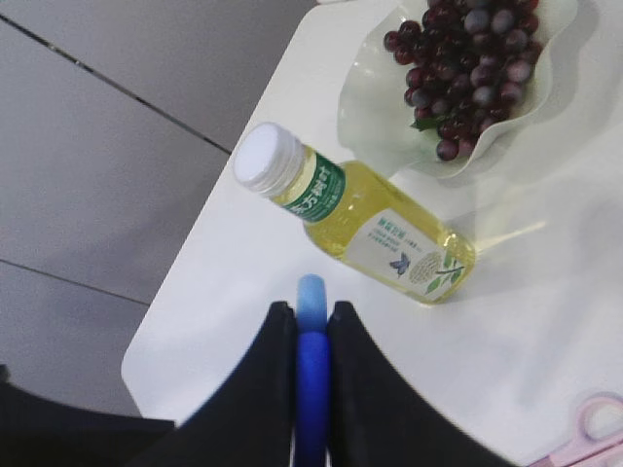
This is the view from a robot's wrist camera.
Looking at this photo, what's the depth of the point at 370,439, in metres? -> 0.065 meters.
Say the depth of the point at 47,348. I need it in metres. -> 1.109 meters.
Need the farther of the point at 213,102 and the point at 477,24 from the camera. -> The point at 213,102.
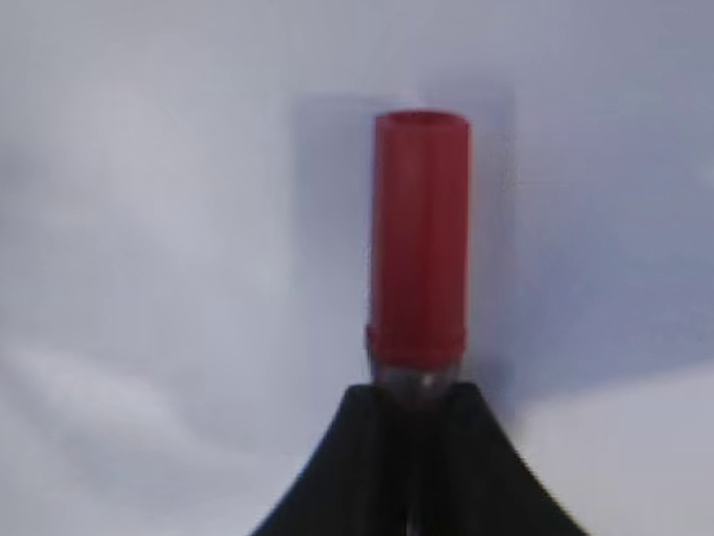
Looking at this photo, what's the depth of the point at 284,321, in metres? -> 0.128 meters.
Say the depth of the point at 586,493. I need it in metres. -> 0.130 meters.
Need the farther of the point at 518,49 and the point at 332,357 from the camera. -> The point at 332,357.
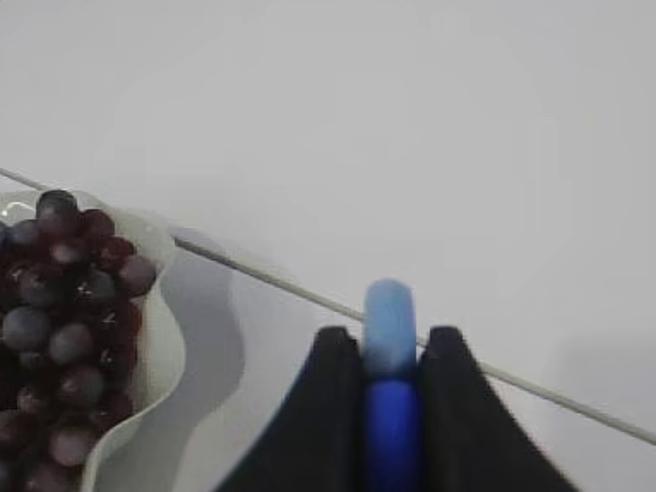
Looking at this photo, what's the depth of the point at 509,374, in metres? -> 0.372 meters.
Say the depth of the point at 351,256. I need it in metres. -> 0.441 meters.
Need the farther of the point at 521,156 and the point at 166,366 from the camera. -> The point at 521,156.
